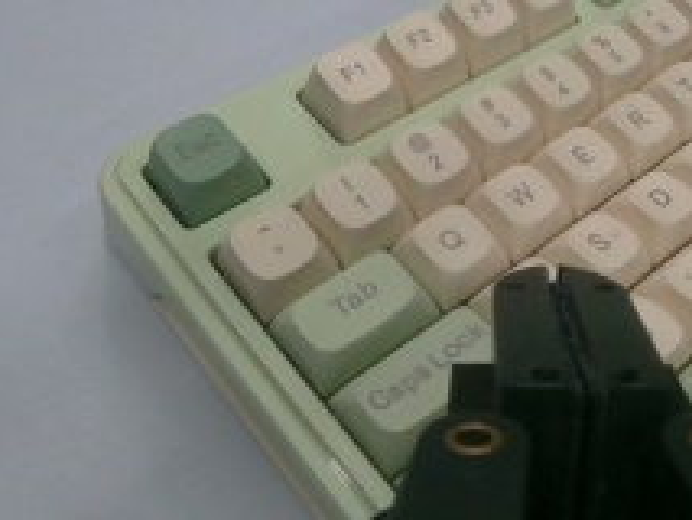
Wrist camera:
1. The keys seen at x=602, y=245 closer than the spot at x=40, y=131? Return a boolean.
true
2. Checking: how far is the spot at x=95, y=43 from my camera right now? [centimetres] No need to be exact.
Close to 23 centimetres.
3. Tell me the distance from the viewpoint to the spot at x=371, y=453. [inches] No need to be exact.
I'd say 5 inches.
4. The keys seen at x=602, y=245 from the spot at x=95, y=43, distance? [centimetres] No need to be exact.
Just about 17 centimetres.
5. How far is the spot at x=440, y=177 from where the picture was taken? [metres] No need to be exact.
About 0.15 metres from the camera.
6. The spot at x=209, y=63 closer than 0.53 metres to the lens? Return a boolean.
true
